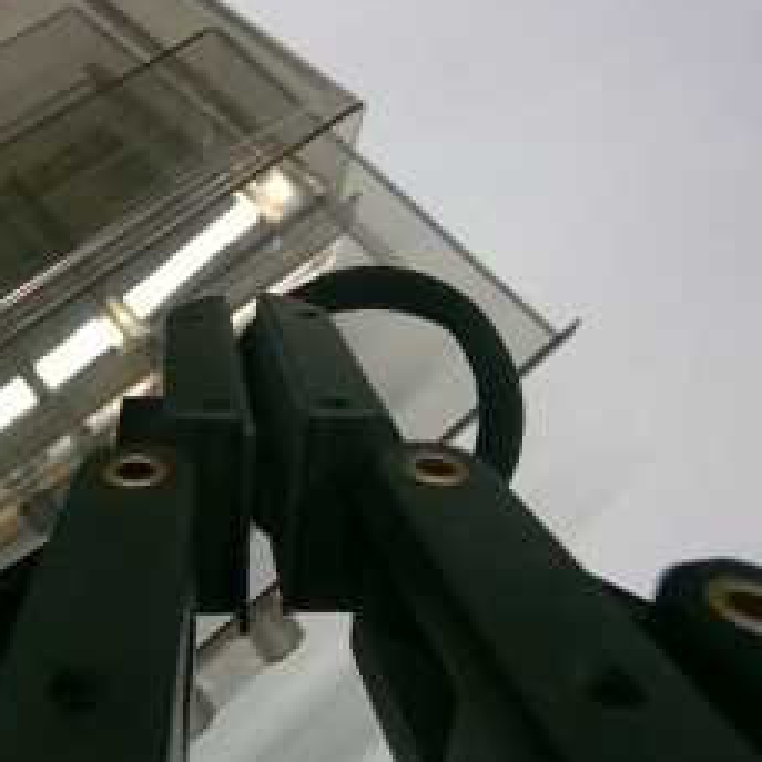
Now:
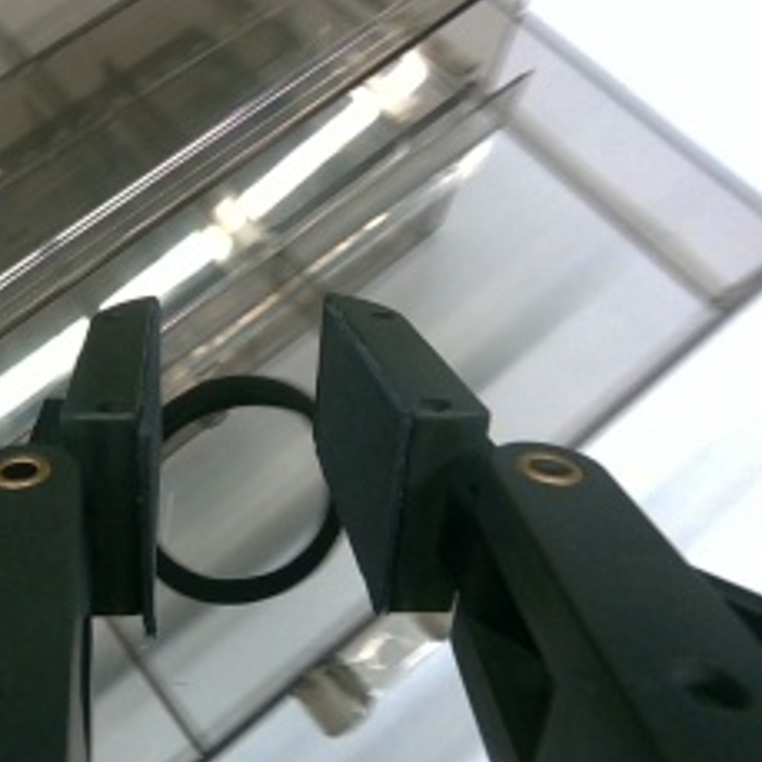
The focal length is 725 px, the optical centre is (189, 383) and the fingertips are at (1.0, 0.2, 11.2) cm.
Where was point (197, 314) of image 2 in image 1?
[90, 387]
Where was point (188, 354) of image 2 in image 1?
[81, 421]
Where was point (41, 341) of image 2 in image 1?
out of view
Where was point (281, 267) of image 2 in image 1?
[156, 351]
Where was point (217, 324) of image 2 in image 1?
[107, 395]
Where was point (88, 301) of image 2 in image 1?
[0, 371]
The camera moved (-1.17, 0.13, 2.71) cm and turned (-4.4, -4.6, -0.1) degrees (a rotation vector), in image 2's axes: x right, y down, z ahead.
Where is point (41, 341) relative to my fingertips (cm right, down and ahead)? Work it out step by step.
Same point in image 1: out of view, so can't triangulate
Depth by eye ~ 14.7 cm
Right of the camera = (x - centre x) * depth / focal length = (41 - 189) * 14.7 / 725 = -3.0 cm
Down from the camera = (y - centre y) * depth / focal length = (341 - 383) * 14.7 / 725 = -0.9 cm
From the fingertips = (right, down, depth) - fingertips = (-3.0, -0.9, 14.7) - (1.0, 0.2, 11.2) = (-4.0, -1.1, 3.5) cm
Between the fingers? no
